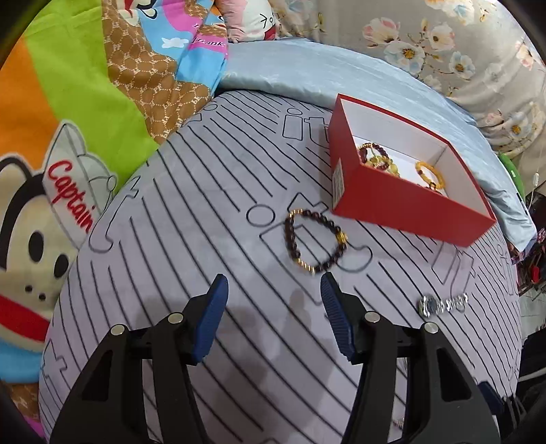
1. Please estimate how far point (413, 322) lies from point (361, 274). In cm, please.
7.3
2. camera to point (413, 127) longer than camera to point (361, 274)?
yes
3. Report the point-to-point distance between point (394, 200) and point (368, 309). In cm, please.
9.9
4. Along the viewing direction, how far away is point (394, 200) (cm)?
16.9
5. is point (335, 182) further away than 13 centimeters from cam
yes
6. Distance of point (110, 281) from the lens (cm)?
13.1
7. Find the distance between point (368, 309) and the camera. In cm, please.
15.1
